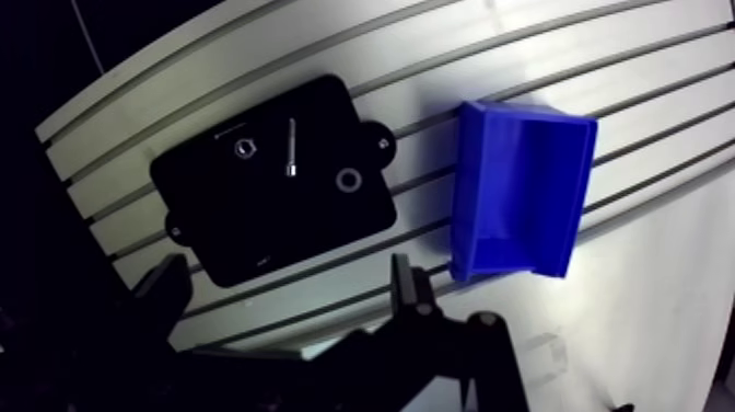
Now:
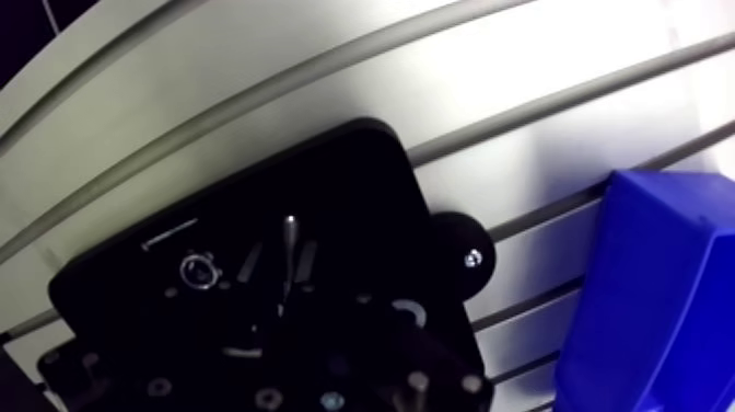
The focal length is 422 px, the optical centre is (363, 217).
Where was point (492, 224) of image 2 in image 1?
[394, 128]
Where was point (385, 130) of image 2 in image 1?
[339, 80]
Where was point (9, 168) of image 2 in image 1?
[128, 99]
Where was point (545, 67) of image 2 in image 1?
[417, 48]
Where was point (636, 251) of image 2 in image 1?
[470, 137]
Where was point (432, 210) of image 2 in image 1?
[361, 120]
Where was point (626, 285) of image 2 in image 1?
[468, 157]
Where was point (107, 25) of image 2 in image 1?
[203, 26]
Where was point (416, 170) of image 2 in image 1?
[353, 100]
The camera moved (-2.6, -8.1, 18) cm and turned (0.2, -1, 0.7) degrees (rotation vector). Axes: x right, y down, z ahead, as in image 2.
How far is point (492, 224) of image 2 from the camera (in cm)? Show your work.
In image 1: (394, 128)
Lens distortion: small
Corrected for the turn = (394, 128) rotated by (-0.2, 1, -0.7) degrees = (400, 129)
Disparity in y = 129 - 224 = -95 px
Pixels from centre = 129 - 217 = -88 px
Depth = (focal length × move down - pixels from centre × move ahead) / disparity = (422 × (-8.1) - (-88) × 18) / (-95) = (-3418.2 - (-1584)) / (-95) = -1834.2 / (-95) = 19.3 cm
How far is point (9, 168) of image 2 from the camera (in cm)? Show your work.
In image 1: (128, 99)
Lens distortion: too large to triangulate
Depth ≈ 16.6 cm
